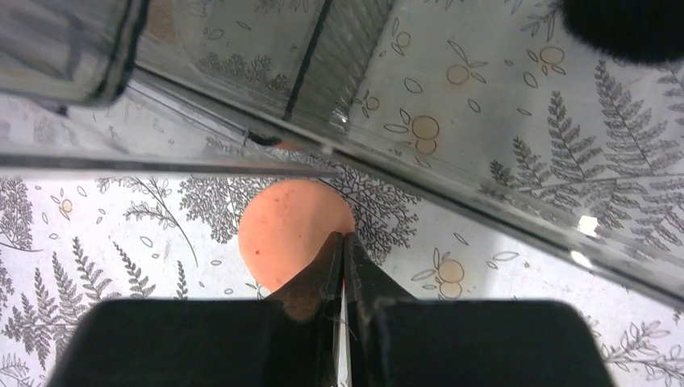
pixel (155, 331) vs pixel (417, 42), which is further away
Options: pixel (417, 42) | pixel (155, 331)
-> pixel (417, 42)
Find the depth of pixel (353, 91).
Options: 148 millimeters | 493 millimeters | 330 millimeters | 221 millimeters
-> 148 millimeters
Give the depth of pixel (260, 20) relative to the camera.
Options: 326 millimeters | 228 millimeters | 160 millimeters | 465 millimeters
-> 160 millimeters
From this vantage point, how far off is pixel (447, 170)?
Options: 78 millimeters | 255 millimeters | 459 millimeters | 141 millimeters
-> 141 millimeters
